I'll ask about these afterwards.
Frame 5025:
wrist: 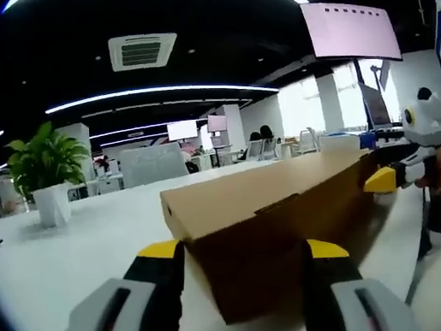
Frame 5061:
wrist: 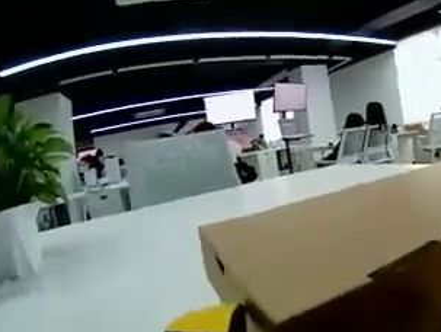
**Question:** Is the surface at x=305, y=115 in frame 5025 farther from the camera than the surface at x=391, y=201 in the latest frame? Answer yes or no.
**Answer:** yes

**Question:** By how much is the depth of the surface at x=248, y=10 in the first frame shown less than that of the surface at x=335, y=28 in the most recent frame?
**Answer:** 2.68 m

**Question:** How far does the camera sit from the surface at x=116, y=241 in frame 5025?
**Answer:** about 0.28 m

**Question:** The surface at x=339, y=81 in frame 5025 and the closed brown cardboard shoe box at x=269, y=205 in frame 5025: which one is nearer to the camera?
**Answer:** the closed brown cardboard shoe box at x=269, y=205 in frame 5025

